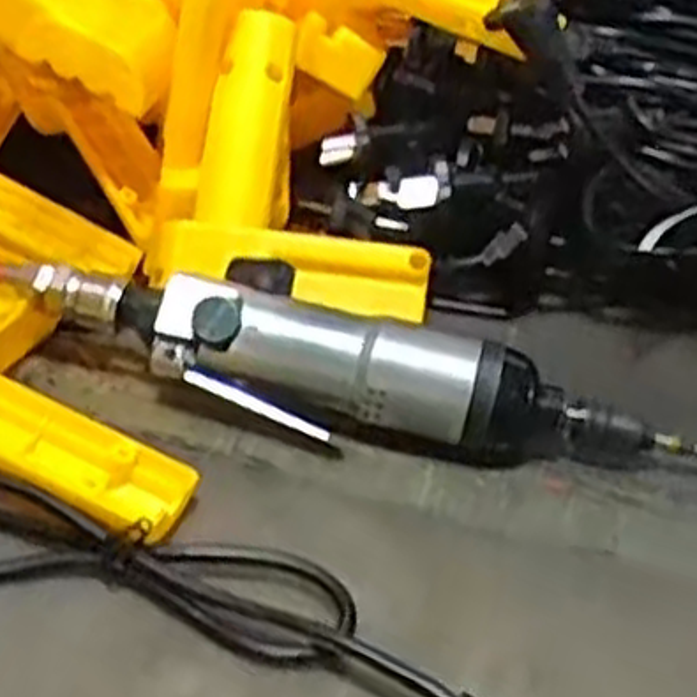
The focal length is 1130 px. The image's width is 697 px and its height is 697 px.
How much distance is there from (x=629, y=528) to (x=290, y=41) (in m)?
0.242

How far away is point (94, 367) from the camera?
1.487 feet

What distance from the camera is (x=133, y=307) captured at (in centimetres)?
42.9

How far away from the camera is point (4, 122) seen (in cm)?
56.7

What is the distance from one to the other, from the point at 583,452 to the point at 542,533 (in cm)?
4.4

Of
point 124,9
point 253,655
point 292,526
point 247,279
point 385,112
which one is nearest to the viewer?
point 253,655

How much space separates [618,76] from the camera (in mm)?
488

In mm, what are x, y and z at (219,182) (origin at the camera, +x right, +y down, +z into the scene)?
(-54, -70, 475)

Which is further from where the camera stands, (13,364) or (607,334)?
(607,334)

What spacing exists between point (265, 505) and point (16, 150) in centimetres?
25.9

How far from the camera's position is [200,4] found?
1.499ft

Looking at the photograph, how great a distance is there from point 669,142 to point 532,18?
0.086 meters

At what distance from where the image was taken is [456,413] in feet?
1.350

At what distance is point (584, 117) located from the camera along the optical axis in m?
0.459

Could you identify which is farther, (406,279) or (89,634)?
(406,279)

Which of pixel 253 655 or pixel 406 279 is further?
pixel 406 279

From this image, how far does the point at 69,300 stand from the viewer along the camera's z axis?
1.403 feet

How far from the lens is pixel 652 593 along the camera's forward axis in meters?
0.378

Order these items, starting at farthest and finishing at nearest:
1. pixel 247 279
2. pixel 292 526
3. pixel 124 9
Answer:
pixel 124 9, pixel 247 279, pixel 292 526

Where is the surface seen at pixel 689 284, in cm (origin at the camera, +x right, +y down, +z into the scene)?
(14.8, -2.8, 49.4)

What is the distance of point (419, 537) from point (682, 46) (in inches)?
10.42

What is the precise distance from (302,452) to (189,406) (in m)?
0.051

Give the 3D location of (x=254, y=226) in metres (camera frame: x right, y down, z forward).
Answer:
(-0.038, -0.050, 0.463)
